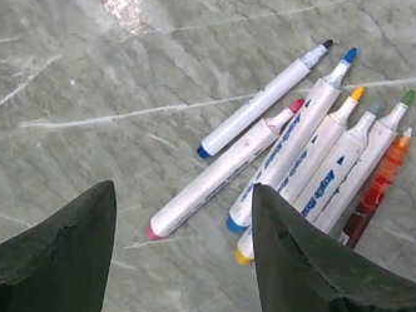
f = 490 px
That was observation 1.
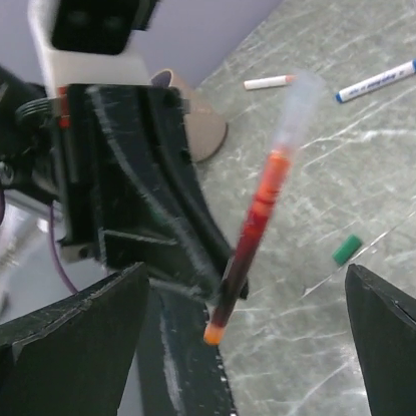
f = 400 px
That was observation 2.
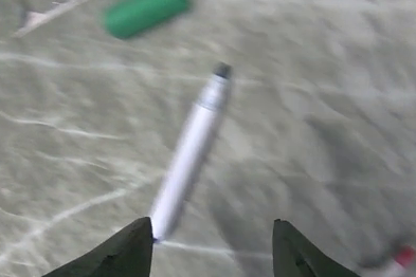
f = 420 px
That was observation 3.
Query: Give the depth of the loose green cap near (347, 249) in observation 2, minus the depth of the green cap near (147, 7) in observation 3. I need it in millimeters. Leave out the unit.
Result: 229
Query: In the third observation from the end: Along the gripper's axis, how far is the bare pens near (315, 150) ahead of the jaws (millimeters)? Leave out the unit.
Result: 69
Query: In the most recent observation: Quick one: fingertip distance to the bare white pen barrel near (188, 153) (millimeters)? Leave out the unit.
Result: 38
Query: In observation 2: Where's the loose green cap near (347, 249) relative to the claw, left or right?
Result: right
